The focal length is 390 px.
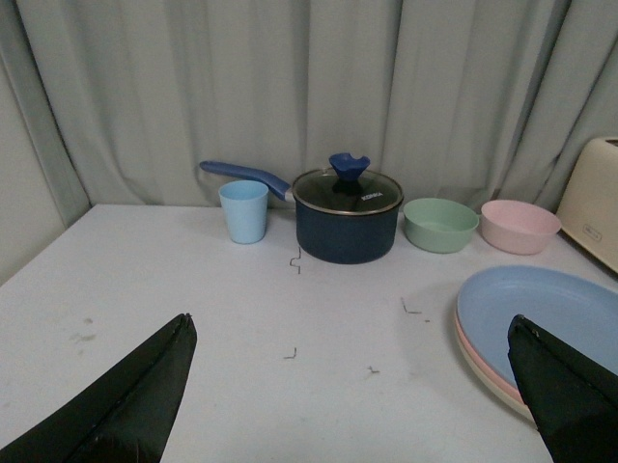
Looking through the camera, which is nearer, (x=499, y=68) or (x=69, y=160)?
(x=499, y=68)

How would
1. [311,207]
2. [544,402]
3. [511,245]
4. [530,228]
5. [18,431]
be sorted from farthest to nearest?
[530,228]
[511,245]
[311,207]
[18,431]
[544,402]

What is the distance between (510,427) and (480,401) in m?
0.03

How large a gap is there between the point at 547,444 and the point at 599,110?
26.41 inches

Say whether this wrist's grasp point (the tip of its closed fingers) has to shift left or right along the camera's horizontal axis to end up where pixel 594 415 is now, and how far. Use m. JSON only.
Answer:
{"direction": "right", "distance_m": 0.046}

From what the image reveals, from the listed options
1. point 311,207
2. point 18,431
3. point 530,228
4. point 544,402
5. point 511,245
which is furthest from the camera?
point 530,228

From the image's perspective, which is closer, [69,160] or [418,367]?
[418,367]

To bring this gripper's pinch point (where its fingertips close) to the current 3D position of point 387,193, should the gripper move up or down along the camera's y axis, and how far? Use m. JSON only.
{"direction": "up", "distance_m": 0.086}

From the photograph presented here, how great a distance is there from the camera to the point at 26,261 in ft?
1.92

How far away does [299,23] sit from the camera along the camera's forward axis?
536mm

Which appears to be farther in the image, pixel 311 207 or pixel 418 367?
pixel 311 207

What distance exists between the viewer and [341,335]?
455 millimetres

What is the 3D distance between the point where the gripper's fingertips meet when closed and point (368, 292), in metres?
0.43

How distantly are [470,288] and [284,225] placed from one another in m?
0.33

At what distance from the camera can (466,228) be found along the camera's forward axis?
628mm

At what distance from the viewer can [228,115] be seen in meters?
0.61

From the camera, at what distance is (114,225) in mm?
665

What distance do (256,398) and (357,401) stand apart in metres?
0.10

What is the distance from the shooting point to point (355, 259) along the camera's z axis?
574 millimetres

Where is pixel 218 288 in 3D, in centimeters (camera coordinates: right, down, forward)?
(-12.4, 7.1, 52.8)

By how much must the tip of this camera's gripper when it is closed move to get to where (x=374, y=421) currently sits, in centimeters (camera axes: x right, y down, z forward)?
(5.2, 15.2, 25.9)

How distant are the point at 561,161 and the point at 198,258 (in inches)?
24.08

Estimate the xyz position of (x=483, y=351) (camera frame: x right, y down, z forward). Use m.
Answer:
(0.171, 0.113, 0.377)

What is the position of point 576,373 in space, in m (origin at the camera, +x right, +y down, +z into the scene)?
(0.054, 0.028, 0.077)

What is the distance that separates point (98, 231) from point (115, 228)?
0.03 meters

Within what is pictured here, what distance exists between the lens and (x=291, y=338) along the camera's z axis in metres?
0.45

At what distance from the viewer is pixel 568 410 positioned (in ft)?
0.26
